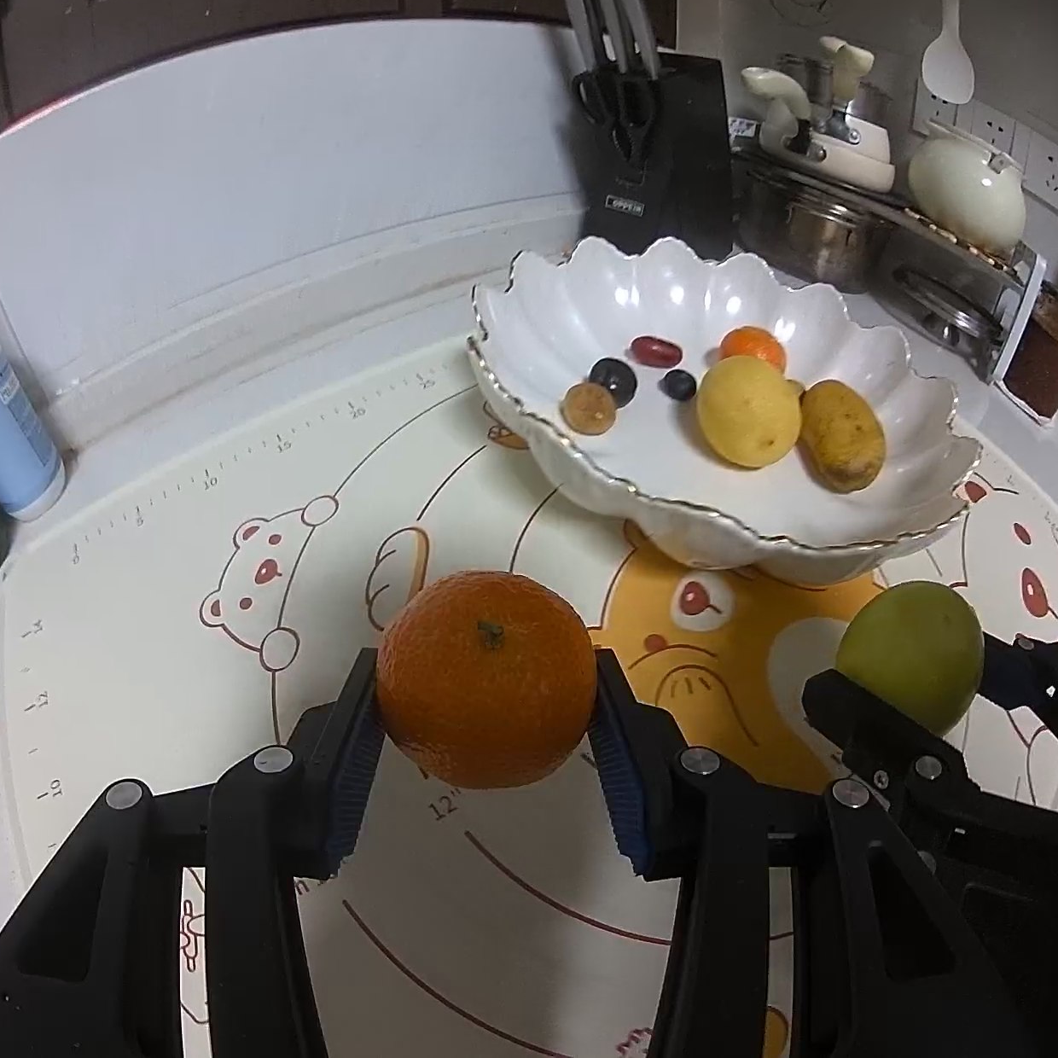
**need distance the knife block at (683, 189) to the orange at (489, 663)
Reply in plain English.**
Straight line: 46.9 centimetres.

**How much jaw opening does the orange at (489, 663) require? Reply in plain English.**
It measures about 4.3 centimetres.

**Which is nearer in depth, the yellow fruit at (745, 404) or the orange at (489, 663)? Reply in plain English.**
It's the orange.

